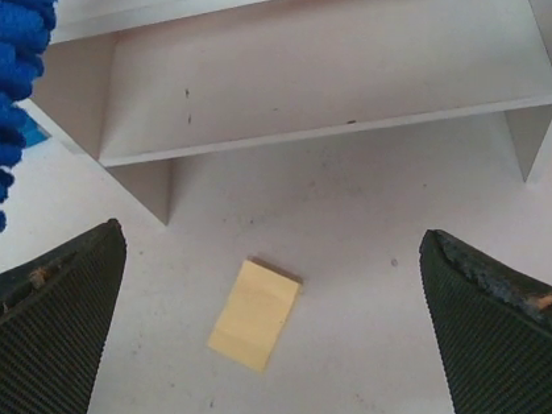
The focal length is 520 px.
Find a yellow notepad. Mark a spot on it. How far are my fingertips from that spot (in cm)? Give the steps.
Where the fingertips would meet: pixel (272, 238), depth ≈ 14.9 cm
Yellow notepad: pixel (262, 295), depth ≈ 41.9 cm
Ahead = object depth - fingertip depth = 41.9 - 14.9 = 27.0 cm
Right of the fingertips ≈ -1.1 cm
Down from the fingertips ≈ 7.8 cm
Total distance = √(ahead² + right² + down²) = √(27.0² + (-1.1)² + 7.8²) = 28.1 cm
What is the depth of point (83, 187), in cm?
52.1
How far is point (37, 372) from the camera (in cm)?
9.6
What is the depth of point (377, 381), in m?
0.378
